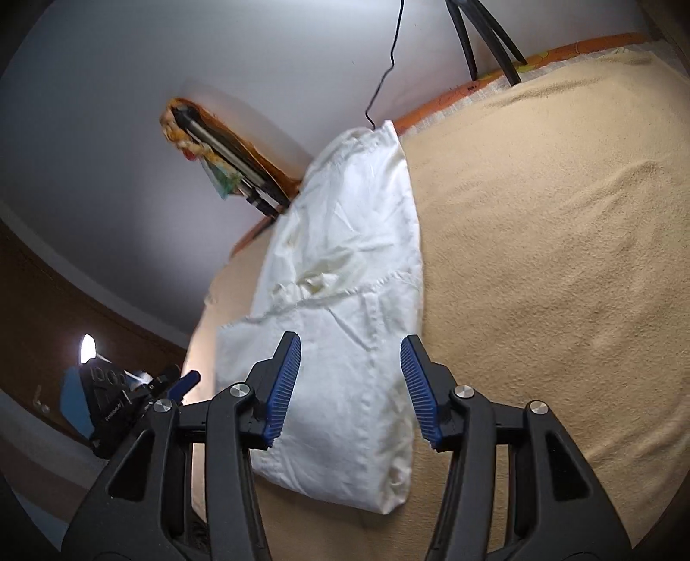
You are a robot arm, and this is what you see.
When the point at (238, 266) and the point at (464, 193) are compared by distance to the camera, the closer is the point at (464, 193).
Behind the point at (463, 291), at a greater camera distance, sits the point at (359, 258), by seventy-three millimetres.
Measured from the camera, the point at (467, 94) is two hundred ninety-eight millimetres away.
